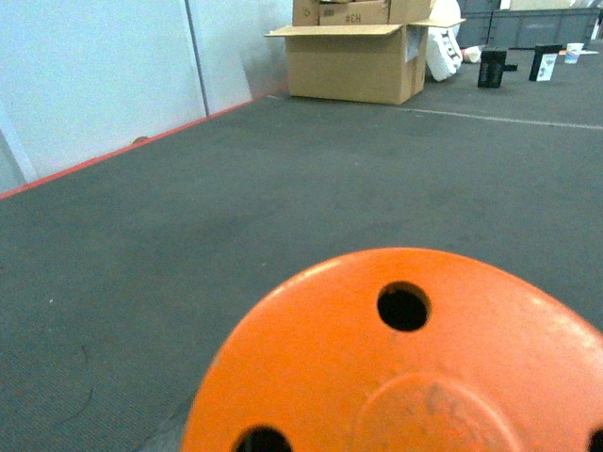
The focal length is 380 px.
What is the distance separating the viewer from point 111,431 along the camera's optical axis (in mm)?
343

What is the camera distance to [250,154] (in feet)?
3.197

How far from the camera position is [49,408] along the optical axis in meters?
0.369

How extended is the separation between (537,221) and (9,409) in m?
0.752

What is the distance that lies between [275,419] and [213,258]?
1.758ft

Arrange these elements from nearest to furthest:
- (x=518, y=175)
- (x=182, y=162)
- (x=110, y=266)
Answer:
(x=110, y=266) → (x=518, y=175) → (x=182, y=162)

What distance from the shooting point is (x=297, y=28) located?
136.5 cm

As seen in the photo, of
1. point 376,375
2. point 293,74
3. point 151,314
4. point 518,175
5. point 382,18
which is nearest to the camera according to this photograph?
point 376,375

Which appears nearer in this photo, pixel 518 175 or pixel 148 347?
pixel 148 347

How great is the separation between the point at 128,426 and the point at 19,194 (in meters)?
0.732

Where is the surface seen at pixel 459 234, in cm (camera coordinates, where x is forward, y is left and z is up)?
(60.2, -24.3, -0.2)

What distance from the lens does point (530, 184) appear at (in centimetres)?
75.3

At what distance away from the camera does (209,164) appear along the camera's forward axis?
936 mm

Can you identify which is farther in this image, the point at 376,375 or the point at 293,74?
the point at 293,74

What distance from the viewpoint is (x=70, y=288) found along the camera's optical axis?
533 millimetres

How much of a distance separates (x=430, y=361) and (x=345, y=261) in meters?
0.027

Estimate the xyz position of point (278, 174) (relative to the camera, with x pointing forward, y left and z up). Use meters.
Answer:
(0.852, 0.067, 0.134)

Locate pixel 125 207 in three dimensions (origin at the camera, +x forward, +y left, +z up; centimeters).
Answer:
(74.9, 36.4, 5.2)

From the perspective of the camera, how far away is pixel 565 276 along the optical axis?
0.501 meters

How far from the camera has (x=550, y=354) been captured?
0.063 meters

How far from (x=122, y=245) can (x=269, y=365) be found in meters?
0.637

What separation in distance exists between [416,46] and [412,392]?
1490 mm

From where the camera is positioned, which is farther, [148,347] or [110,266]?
[110,266]
